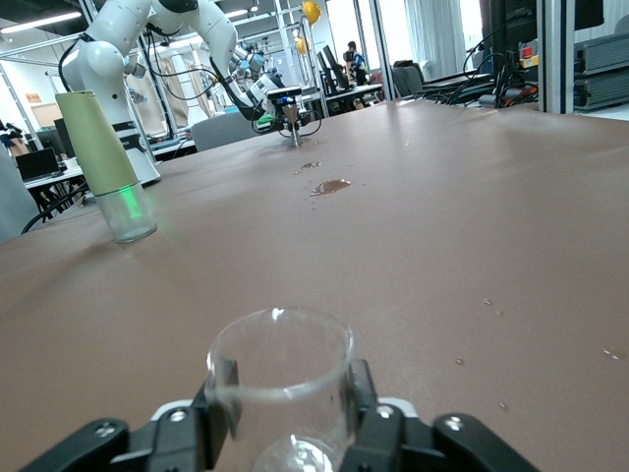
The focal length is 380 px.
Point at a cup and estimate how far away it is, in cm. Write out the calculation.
Position in the image: (289, 408)
Endpoints: (204, 389), (350, 389)
Size in pixels = 350 − 204 = 146 px
True size ≈ 5.1 cm
Distance from the camera = focal length × true size ÷ size in pixels = 380 × 5.1 ÷ 146 = 13.3 cm
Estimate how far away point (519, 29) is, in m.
1.118
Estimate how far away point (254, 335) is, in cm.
15.7
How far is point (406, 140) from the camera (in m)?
0.840
